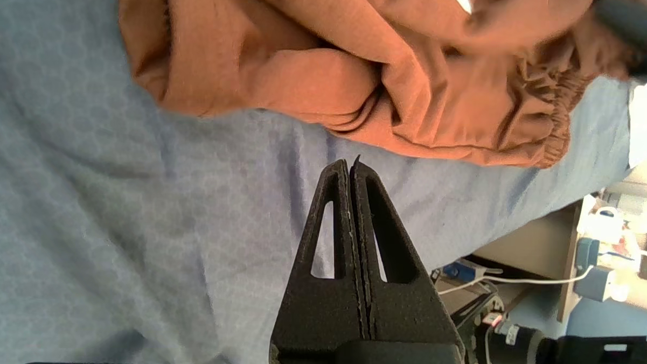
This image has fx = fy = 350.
Operator: I want to know how far the garment at (349, 72) is from the camera. No need to be exact.
Robot: ~18 centimetres
Operator: From where this photo was taken, how far away is pixel (200, 166)? No need to be exact.
Robot: ~16 centimetres
Operator: Order pixel (628, 281) and pixel (332, 78) by distance to the camera: which is closest?
Robot: Pixel (332, 78)
Operator: Which sits further from the lens, pixel (494, 119) or pixel (125, 118)?
Robot: Pixel (494, 119)
Operator: what is distance of pixel (243, 25) to the camera
No need to be exact.
Robot: ~14 centimetres
Operator: Camera-to-pixel (47, 355) range? No need to be exact.
Robot: ~14 centimetres
Operator: Estimate how far pixel (47, 355) lies from the garment at (349, 72) in the physical scene. No need to be exact.
Robot: ~18 centimetres
Operator: how far pixel (628, 281) from pixel (332, 78)
No need to be exact.
Robot: ~153 centimetres
